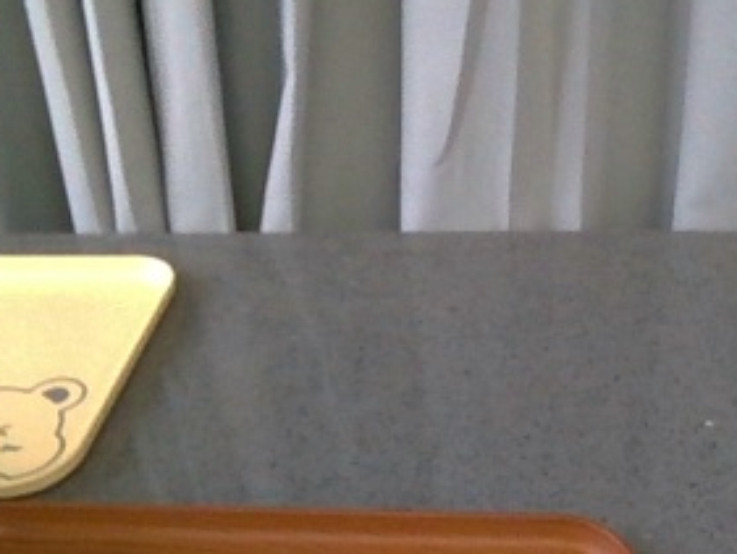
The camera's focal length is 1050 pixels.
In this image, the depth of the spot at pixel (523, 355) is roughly 577 mm.
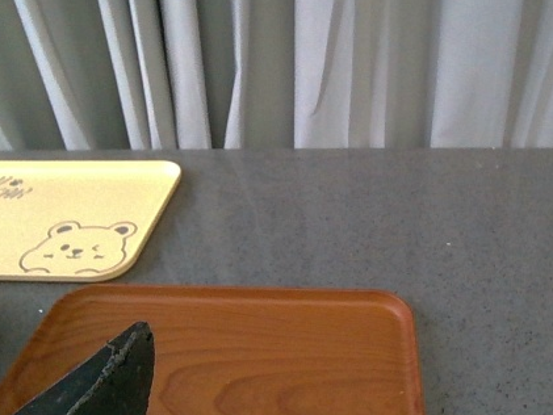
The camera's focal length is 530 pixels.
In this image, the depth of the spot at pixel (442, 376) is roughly 376 mm.
